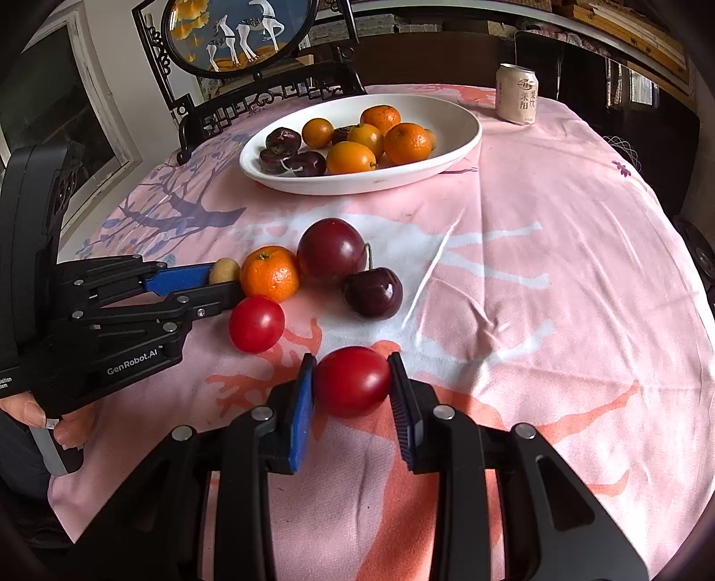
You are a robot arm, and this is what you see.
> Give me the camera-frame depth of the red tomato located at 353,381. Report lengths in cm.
Estimated at 9.9 cm.
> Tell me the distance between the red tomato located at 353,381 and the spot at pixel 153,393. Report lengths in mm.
That's roughly 141 mm.
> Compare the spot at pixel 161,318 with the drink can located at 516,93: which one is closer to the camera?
the spot at pixel 161,318
